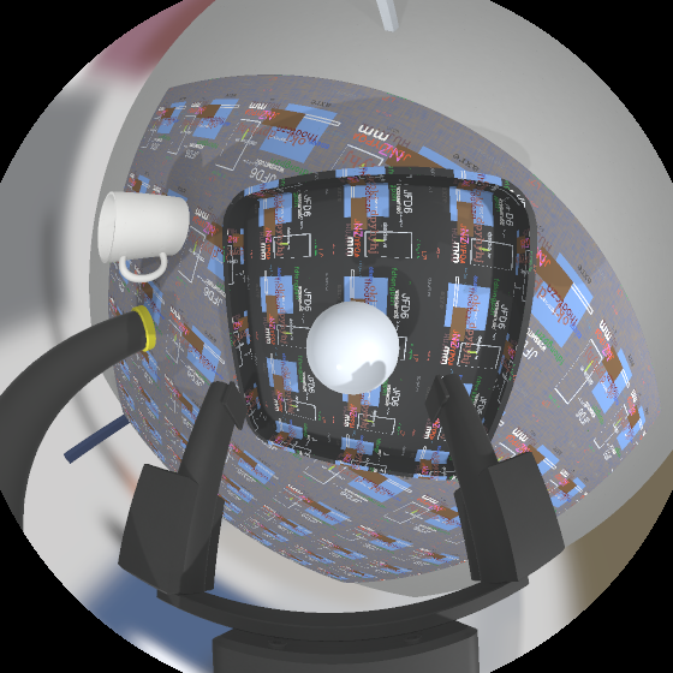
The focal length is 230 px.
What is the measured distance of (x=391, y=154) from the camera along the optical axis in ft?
0.51

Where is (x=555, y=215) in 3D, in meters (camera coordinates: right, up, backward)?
(0.201, 0.111, -0.120)

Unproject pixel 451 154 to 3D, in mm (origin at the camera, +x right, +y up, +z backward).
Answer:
(100, 159, -139)

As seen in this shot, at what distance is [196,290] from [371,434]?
29.0 centimetres

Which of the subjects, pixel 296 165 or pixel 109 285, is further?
pixel 109 285

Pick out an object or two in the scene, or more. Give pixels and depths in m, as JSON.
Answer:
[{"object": "ball", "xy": [352, 347], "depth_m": 0.143}, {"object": "mug", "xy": [141, 230], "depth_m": 0.177}, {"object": "tray", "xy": [393, 261], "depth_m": 0.184}]

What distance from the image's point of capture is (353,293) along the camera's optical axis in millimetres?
203

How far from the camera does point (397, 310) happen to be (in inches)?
7.70

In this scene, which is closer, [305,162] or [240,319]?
[305,162]

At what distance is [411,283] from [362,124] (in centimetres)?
16.3

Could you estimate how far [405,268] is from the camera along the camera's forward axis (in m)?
0.18

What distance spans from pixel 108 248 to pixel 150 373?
1.006ft

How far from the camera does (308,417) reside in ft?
0.87

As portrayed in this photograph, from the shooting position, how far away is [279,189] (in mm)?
174

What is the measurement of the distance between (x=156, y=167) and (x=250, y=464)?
1.842 feet

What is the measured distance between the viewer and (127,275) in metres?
0.19

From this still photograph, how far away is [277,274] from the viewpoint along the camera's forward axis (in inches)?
8.69

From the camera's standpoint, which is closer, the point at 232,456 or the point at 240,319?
the point at 240,319
